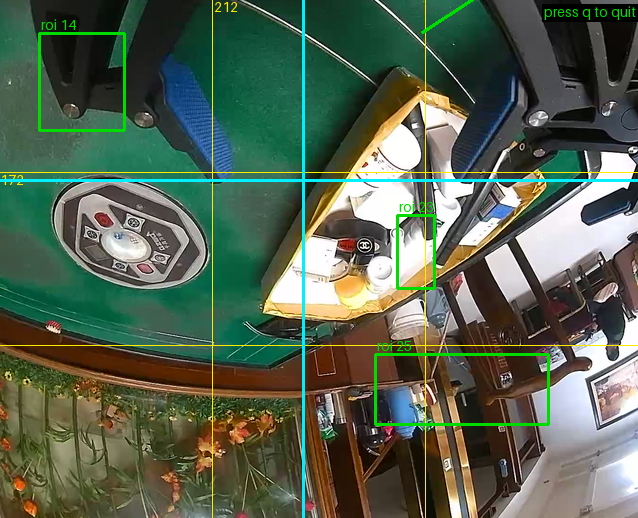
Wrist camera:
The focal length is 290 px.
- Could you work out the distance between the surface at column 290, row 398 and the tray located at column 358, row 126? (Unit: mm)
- 1485 mm
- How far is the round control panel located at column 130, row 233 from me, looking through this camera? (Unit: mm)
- 251 mm
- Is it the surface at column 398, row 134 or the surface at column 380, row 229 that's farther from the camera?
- the surface at column 380, row 229
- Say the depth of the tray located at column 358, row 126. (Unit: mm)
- 174 mm
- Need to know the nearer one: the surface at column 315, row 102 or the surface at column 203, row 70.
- the surface at column 203, row 70
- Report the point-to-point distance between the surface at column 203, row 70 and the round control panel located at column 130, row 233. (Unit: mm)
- 185 mm
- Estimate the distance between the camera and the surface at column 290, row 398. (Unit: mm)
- 1399 mm
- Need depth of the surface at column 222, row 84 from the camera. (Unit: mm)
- 153 mm
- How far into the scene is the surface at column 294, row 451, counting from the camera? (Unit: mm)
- 1286 mm
